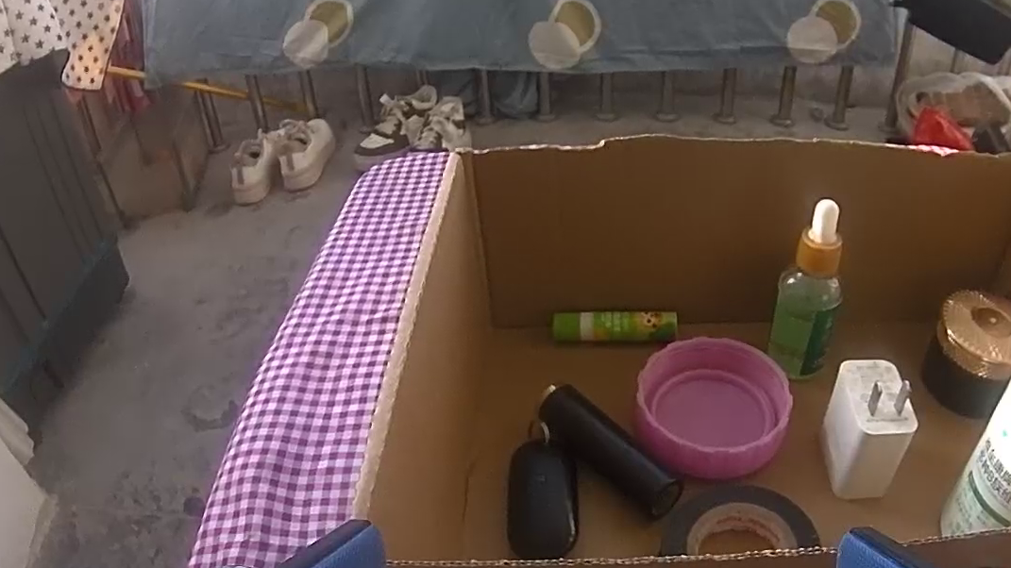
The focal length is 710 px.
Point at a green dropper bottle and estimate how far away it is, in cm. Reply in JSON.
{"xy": [809, 298], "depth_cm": 30.8}
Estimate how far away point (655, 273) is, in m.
0.345
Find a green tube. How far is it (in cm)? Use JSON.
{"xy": [614, 325], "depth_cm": 35.0}
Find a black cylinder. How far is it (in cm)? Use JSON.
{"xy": [610, 450], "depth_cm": 28.9}
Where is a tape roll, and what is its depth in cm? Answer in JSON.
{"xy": [744, 519], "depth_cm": 27.8}
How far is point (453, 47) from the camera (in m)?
1.381
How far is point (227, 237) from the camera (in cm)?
124.6
